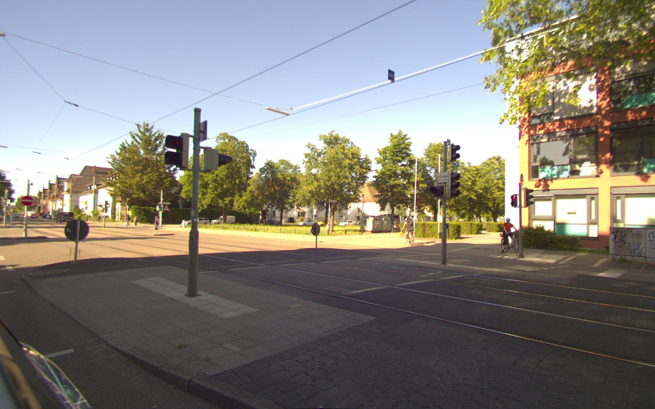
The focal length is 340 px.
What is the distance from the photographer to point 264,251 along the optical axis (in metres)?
13.9

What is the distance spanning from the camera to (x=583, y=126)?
59.8 feet

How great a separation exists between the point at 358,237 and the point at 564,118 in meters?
15.5

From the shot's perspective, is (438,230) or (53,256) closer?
(53,256)

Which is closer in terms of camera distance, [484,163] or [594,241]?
[594,241]

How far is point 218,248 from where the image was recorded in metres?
15.5

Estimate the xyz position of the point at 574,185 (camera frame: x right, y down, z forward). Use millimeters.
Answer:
(13611, -914, 18395)

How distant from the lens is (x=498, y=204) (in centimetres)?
5316

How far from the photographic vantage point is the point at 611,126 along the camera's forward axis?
17.4m

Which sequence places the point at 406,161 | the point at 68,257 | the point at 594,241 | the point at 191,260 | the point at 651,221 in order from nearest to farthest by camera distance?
the point at 191,260
the point at 68,257
the point at 651,221
the point at 594,241
the point at 406,161

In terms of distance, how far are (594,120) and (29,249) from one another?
90.4 feet

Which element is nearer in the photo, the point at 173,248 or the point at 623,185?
the point at 173,248

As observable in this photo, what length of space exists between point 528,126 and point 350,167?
43.5ft

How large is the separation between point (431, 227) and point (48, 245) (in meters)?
23.8

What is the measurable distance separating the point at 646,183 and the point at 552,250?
5.16 metres

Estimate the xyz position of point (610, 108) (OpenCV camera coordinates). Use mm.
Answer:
(14829, -4727, 17491)

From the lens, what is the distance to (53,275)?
304 inches

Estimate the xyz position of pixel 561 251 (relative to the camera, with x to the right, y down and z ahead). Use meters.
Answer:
(11.97, 2.32, 17.04)

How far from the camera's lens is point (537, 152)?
20.0m

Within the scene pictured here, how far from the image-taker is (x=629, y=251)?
44.4 ft

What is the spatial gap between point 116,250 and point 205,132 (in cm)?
1029

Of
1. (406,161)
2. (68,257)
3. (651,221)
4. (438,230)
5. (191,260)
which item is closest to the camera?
(191,260)

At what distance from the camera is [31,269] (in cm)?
850
